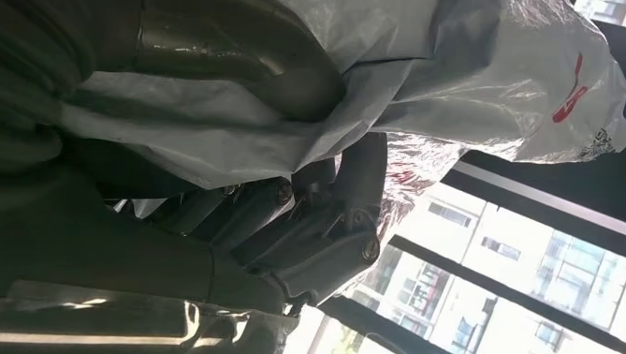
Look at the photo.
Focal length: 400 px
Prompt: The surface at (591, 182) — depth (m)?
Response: 0.274

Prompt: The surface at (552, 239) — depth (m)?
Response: 2.759

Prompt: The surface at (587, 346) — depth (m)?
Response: 2.464

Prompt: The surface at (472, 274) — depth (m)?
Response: 2.821

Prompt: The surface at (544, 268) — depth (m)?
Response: 2.719

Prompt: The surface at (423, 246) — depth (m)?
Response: 2.954

